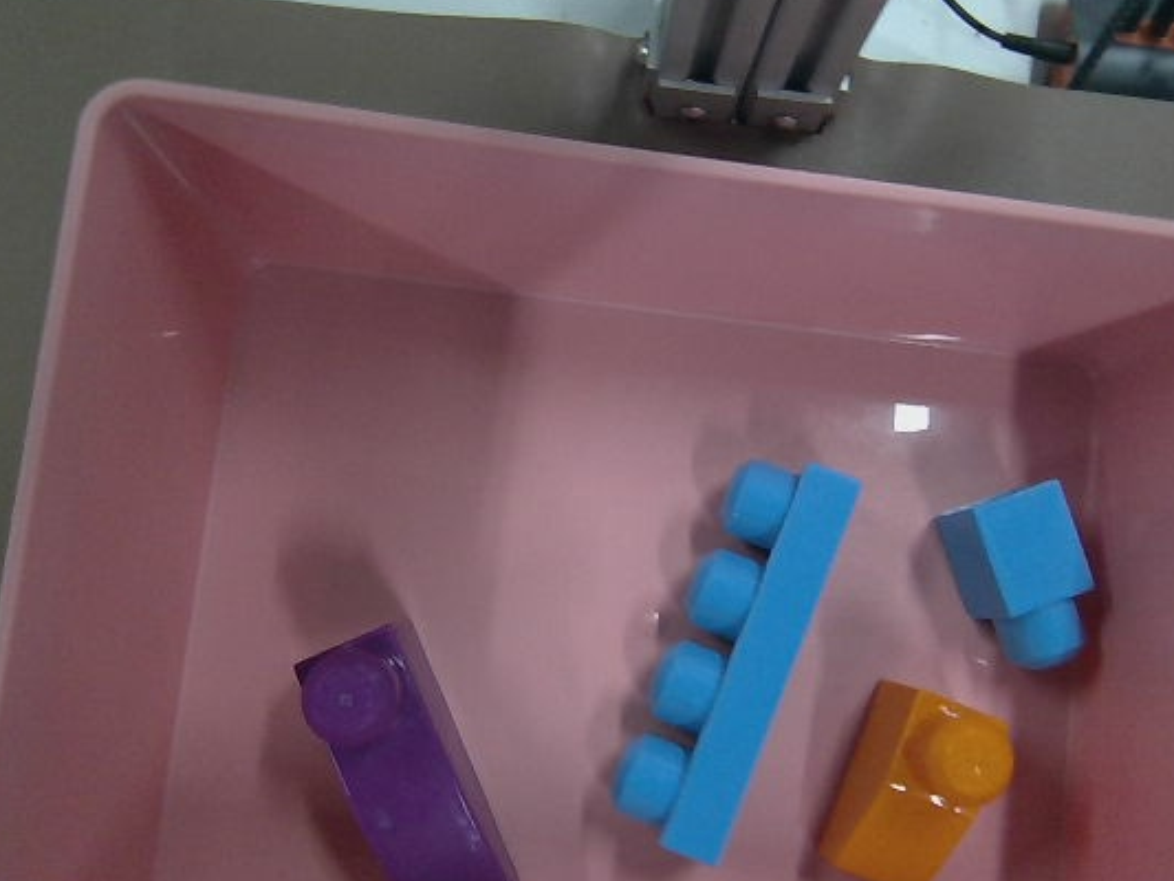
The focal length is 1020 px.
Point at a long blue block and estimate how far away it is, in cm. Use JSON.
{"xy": [787, 514], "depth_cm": 32.8}
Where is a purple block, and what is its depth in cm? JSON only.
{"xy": [371, 699], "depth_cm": 28.5}
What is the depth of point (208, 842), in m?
0.332
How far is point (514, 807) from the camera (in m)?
0.342
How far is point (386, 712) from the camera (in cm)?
28.6
